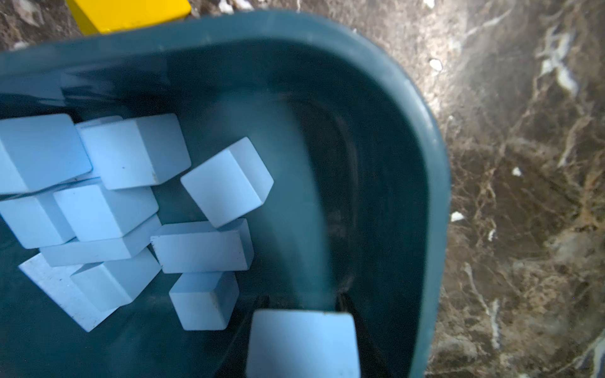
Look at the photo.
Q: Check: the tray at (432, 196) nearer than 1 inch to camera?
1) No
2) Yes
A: 1)
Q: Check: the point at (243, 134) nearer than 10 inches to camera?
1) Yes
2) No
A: 1)
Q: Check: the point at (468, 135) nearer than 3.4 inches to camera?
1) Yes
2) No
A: 2)
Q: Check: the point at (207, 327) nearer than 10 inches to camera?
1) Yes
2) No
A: 1)
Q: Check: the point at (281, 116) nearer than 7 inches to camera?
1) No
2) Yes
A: 2)
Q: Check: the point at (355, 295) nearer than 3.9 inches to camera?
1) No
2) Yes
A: 1)
